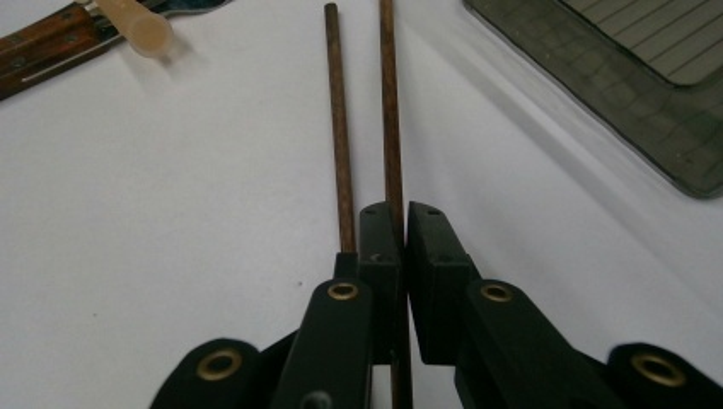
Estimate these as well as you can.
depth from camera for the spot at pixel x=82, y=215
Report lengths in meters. The depth is 0.155 meters.
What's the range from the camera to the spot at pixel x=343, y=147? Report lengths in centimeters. The camera is 16.0 centimeters from the spot at pixel x=343, y=147.
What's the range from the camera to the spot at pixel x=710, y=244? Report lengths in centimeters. The depth is 13.5 centimeters.
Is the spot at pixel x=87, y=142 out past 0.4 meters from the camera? No
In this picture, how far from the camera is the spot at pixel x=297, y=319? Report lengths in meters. Roughly 0.132 meters.
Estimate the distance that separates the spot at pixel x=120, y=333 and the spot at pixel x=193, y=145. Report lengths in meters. Straight line: 0.081 meters.
